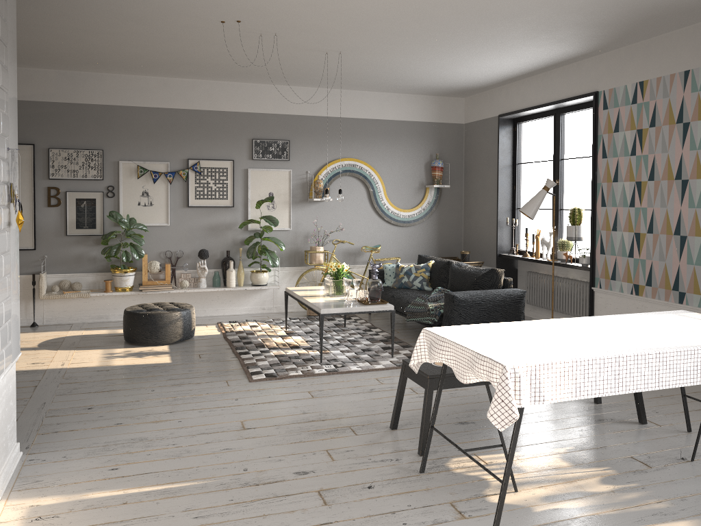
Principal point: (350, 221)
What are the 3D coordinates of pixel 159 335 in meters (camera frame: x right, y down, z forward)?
(-1.93, 1.15, 6.10)

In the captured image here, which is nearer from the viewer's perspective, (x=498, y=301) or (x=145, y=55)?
(x=498, y=301)

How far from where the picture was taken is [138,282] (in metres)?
7.48

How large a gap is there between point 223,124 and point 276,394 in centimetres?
419

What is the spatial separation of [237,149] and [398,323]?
3009 millimetres

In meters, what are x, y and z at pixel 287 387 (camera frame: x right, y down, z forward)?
(-0.50, 1.31, 4.79)

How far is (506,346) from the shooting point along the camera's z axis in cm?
289

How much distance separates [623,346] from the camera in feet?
9.58

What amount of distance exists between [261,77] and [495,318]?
4.02 m

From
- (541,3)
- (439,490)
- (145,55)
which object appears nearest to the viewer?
(439,490)

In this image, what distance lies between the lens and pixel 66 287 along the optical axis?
23.3 feet

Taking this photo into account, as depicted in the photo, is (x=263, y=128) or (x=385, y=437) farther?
(x=263, y=128)

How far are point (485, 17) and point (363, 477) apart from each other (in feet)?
12.0

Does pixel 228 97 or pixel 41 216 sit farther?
pixel 228 97

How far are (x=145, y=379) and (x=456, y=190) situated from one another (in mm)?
5352

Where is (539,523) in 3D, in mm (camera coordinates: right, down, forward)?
(870, 1387, 2783)

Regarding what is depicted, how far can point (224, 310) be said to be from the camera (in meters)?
7.82

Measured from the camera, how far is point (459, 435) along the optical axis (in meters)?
3.82

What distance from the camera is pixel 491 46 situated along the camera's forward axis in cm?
595

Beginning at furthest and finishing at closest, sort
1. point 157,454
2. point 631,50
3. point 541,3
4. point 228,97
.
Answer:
1. point 228,97
2. point 631,50
3. point 541,3
4. point 157,454

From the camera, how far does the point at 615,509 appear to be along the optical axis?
2.91 metres

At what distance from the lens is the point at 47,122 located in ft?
23.3

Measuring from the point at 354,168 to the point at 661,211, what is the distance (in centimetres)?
400
